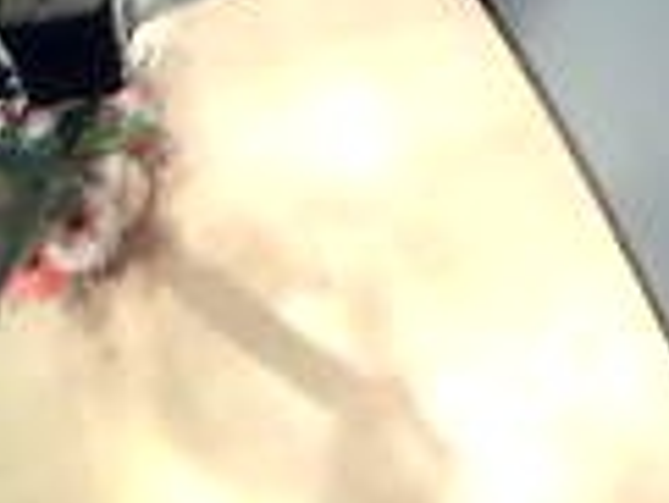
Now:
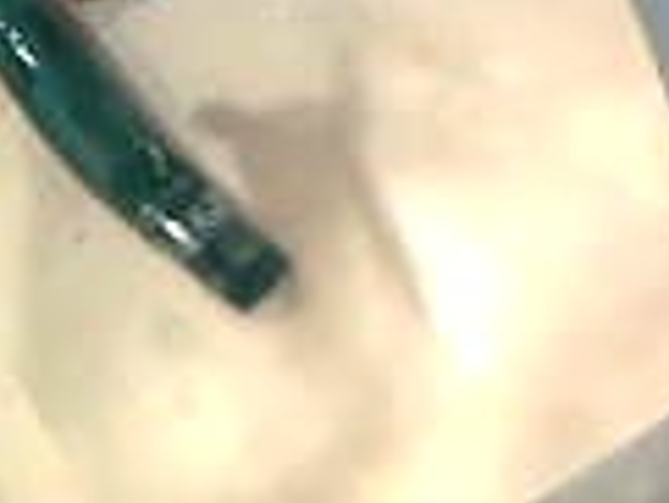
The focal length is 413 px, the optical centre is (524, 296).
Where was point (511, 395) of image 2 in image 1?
out of view
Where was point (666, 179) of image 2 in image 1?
[660, 380]
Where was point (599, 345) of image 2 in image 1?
[625, 496]
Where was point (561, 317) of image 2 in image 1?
[597, 479]
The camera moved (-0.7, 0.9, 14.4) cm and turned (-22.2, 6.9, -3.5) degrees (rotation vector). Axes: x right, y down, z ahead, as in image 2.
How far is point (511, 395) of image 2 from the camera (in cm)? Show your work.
Match in image 1: out of view, so can't triangulate
Depth: about 22.7 cm
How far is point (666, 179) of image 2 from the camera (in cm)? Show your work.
Match in image 1: (660, 380)
Lens distortion: too large to triangulate
Depth: about 24.3 cm
